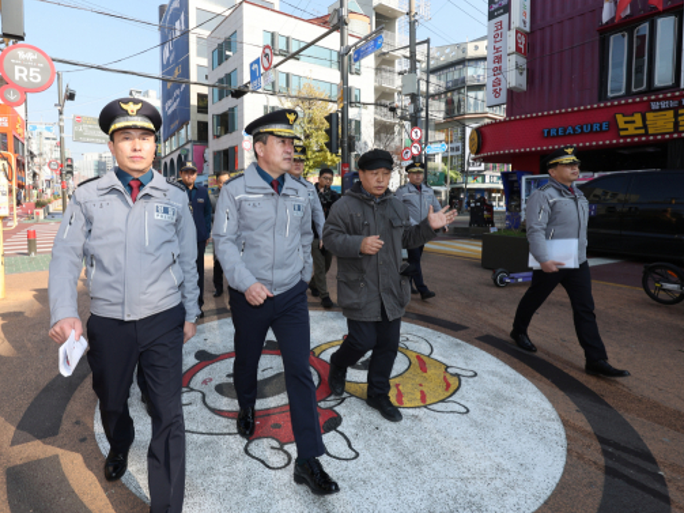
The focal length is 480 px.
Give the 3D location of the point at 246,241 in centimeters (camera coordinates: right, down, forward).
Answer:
(-57, -9, 284)

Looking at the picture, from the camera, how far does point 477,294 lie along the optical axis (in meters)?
7.68

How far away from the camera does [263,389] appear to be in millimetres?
3823

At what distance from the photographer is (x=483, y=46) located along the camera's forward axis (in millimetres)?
62581

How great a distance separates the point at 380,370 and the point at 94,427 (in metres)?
2.01

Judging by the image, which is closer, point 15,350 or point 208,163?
point 15,350

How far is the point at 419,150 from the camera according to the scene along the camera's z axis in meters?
18.2

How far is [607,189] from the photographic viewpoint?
10819 mm

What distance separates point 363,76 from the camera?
3845cm

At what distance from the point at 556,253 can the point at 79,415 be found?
4.14 metres

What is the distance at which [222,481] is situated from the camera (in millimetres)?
2662

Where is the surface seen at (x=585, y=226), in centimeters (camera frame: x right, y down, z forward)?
(229, -28, 448)

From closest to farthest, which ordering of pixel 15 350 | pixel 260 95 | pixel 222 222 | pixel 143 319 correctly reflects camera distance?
1. pixel 143 319
2. pixel 222 222
3. pixel 15 350
4. pixel 260 95

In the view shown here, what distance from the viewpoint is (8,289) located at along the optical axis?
7.97 m

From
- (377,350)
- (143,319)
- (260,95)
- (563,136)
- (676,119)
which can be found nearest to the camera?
(143,319)

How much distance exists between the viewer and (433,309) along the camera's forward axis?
6.60 metres

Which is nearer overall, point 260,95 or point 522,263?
point 522,263

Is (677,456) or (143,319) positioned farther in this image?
(677,456)

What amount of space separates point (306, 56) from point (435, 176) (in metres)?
19.7

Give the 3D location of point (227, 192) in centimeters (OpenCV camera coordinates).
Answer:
(-67, -38, 282)

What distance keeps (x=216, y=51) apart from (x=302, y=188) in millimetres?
39725

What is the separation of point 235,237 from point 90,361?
102 cm

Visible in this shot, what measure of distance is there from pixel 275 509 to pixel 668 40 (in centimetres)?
1716
